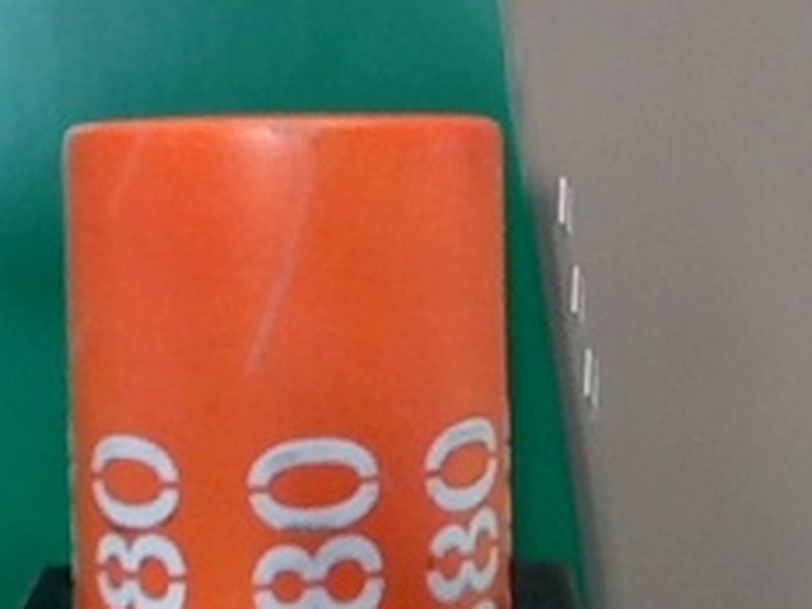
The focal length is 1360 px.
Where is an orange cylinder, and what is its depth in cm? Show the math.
Pixel: (281, 502)
Edges: (73, 539), (507, 527)
Apparent size = √((507 - 73)² + (539 - 527)²) = 434 px
True size ≈ 4.4 cm
Depth = focal length · true size / apparent size = 1360 · 4.4 / 434 = 13.8 cm
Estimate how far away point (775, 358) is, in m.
0.296
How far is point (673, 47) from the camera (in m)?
0.295
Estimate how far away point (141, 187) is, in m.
0.129
